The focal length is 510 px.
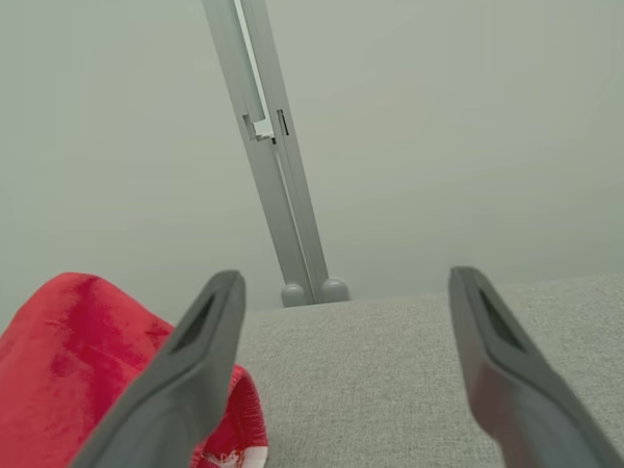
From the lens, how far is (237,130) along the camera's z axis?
721 millimetres

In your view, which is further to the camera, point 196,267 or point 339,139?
point 196,267

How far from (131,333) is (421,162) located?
0.512 metres

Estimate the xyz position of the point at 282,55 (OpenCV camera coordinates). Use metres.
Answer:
(-0.037, -0.229, 0.667)

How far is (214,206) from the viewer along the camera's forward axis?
2.542ft

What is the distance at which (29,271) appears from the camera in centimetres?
89.4

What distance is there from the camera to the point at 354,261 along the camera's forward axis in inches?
30.01

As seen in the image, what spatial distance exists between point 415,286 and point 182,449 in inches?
27.64

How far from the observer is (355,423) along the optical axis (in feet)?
1.001

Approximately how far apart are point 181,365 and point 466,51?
62.0cm

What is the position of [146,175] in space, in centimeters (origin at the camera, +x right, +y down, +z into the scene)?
(-24.7, -8.7, 77.7)

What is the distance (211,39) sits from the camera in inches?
26.72

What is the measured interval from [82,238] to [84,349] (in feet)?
2.195

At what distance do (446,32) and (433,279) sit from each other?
1.094 ft

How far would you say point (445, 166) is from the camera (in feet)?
2.216

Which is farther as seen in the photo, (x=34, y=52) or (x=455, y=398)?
(x=34, y=52)

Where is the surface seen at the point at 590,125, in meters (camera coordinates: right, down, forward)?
(0.340, -0.132, 0.616)

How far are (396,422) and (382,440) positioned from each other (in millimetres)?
16

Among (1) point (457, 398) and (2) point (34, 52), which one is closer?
(1) point (457, 398)

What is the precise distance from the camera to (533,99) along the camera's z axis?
620 millimetres

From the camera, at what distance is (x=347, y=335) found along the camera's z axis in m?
0.408

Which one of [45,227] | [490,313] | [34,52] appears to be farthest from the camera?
[45,227]

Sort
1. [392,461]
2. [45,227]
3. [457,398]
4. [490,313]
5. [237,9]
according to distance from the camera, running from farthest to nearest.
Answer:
[45,227] → [237,9] → [457,398] → [392,461] → [490,313]
